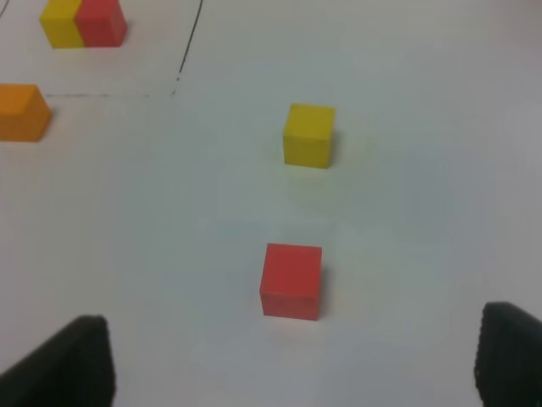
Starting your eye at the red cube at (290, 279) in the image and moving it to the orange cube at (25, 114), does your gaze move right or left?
Left.
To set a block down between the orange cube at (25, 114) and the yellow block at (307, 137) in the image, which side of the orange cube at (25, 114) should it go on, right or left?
Right.
